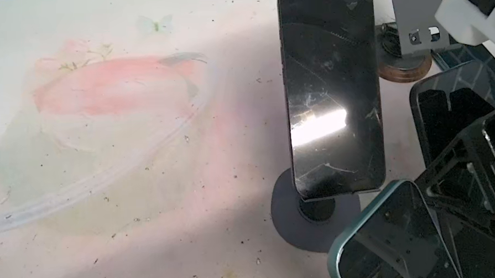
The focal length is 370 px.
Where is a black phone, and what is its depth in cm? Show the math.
Pixel: (325, 10)
Opposite edges: (285, 92), (378, 85)
Size in the image = √((378 − 285)² + (92 − 85)²) = 93 px
Physical size ≈ 7.0 cm
Depth = focal length × physical size ÷ size in the image = 370 × 7.0 ÷ 93 = 27.8 cm
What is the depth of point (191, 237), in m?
0.319
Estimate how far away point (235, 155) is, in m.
0.369
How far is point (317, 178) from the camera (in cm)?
27.4
